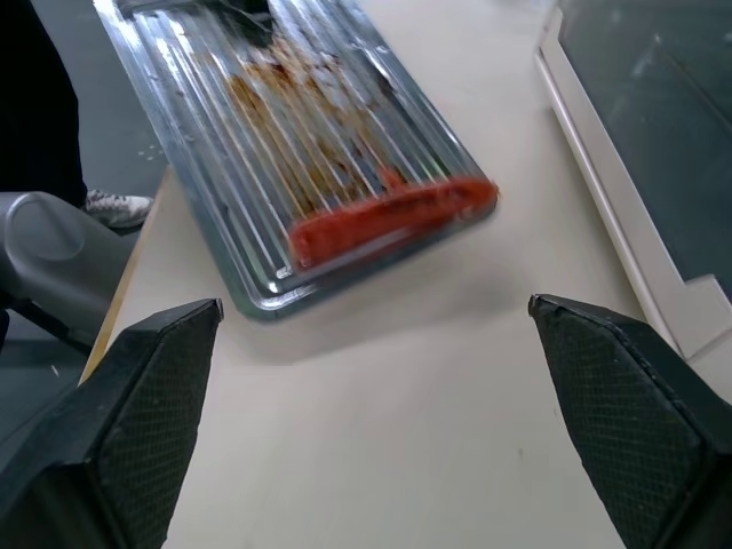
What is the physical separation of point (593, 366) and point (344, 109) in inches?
8.91

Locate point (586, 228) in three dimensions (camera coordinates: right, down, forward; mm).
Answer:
(130, -27, 260)

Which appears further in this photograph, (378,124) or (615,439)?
(378,124)

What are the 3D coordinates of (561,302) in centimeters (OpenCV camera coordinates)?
(4.1, 0.6, 9.2)

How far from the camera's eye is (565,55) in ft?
0.930

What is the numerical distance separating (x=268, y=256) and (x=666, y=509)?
0.573 feet

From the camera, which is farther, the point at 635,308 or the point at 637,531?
the point at 635,308

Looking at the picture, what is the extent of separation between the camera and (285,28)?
0.293 metres

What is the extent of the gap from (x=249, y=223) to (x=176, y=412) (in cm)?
15.1

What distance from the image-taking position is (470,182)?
0.703 feet

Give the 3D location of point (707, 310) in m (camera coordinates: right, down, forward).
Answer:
(0.129, 0.013, 0.167)

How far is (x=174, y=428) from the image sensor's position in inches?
2.92

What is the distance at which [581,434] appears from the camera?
82 mm

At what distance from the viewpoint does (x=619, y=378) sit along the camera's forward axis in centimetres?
7.0

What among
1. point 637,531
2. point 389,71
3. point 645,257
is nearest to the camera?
point 637,531

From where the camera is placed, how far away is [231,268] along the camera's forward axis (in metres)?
0.202

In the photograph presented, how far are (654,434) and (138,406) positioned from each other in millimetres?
72

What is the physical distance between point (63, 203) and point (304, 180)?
28.1 cm

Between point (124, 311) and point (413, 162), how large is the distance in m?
0.165

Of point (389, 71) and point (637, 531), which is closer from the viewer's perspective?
point (637, 531)

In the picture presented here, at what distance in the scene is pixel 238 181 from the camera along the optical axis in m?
0.229

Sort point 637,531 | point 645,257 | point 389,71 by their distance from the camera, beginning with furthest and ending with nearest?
point 389,71 > point 645,257 > point 637,531

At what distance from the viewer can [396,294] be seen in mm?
228
